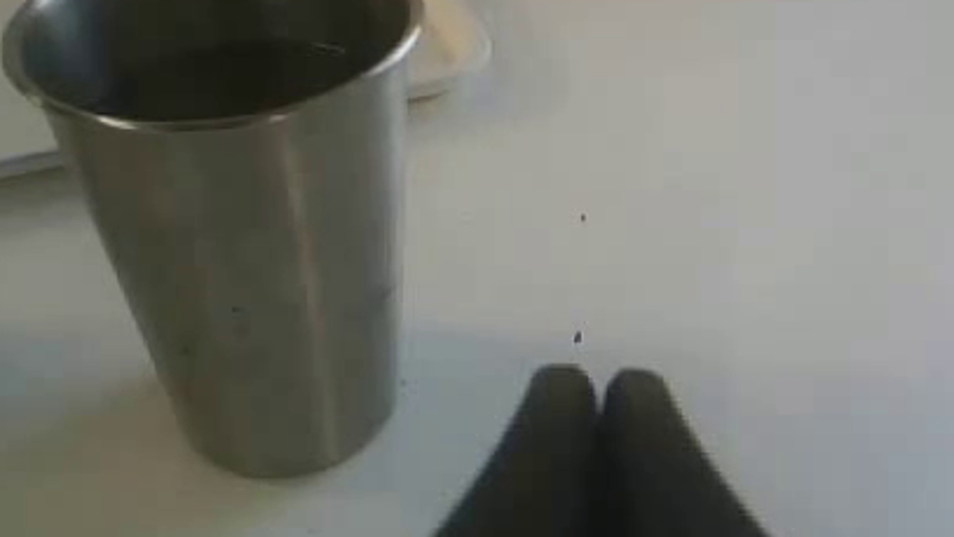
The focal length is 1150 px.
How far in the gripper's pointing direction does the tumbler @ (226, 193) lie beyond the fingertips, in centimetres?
12.0
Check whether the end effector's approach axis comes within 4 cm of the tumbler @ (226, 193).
Nope
